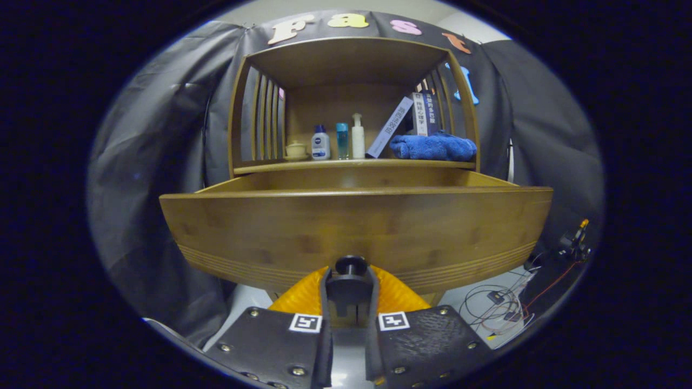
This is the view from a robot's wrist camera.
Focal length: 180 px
From the viewpoint of this shot, is pixel (x=402, y=147) under 200 mm away?
A: Yes
B: No
Answer:
B
Is pixel (x=411, y=268) further away from the camera than pixel (x=324, y=136)?
A: Yes
B: No
Answer:
B
I need to know which is nearer the camera, pixel (x=403, y=268) or pixel (x=285, y=140).
A: pixel (x=285, y=140)
B: pixel (x=403, y=268)
Answer:
B
In this image, is pixel (x=255, y=161) over 200 mm away from the camera?
A: Yes
B: No
Answer:
A
What's the depth of pixel (x=321, y=129) in this frame?
A: 550 mm
B: 308 mm
Answer:
A
